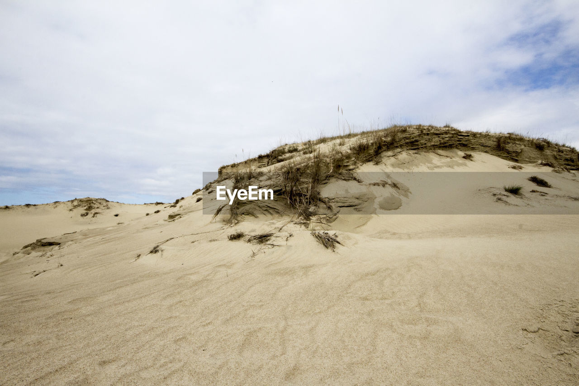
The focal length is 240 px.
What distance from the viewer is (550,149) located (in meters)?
10.6

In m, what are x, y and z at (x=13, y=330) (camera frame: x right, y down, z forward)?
(-2.66, 1.33, 2.29)

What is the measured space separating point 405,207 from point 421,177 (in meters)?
2.13

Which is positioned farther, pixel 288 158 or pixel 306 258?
pixel 288 158

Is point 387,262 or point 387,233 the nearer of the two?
point 387,262

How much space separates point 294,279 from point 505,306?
7.71 ft

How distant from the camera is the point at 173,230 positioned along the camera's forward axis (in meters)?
7.26

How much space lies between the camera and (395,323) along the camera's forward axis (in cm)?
229

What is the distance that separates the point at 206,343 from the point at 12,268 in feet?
23.3

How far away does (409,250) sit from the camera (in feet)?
13.6

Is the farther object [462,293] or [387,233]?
[387,233]

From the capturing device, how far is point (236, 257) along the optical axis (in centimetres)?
437

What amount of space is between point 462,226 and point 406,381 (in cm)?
552

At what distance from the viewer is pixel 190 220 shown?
25.8ft

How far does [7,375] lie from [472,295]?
4.21m

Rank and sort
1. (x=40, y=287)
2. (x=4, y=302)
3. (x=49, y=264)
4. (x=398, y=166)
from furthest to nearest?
1. (x=398, y=166)
2. (x=49, y=264)
3. (x=40, y=287)
4. (x=4, y=302)

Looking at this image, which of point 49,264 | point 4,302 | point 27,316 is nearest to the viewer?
point 27,316

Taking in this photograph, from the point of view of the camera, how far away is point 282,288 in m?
3.15

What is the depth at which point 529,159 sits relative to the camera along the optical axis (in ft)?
33.5

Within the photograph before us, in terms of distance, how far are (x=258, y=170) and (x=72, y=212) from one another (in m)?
14.0

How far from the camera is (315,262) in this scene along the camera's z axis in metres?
3.92

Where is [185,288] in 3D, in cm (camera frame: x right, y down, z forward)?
(-143, 132, 326)

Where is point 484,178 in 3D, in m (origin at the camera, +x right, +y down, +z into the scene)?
(7.21, -0.54, 8.77)
